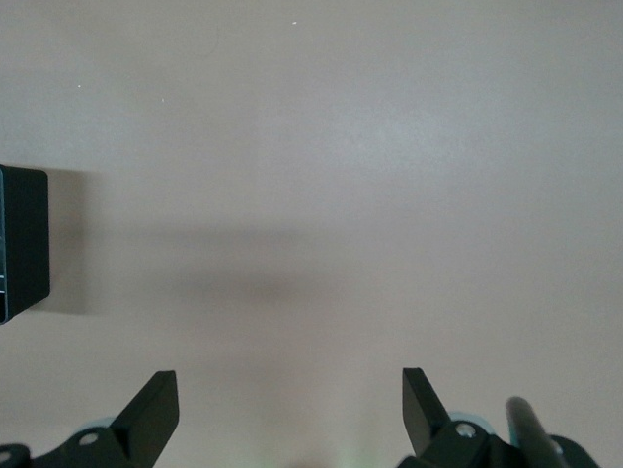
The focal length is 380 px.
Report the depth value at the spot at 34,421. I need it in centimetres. 70.7 cm
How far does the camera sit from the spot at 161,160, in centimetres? 62.7 cm
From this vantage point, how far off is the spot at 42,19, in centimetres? 60.4 cm
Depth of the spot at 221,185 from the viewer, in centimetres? 62.8 cm
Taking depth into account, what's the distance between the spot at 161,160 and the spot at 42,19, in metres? 0.282 m
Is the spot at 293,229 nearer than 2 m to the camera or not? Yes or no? Yes
